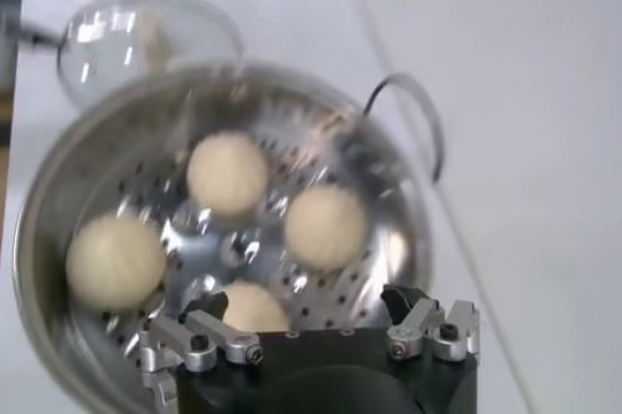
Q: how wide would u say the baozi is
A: 7.2 centimetres.
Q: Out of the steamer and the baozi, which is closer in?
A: The steamer.
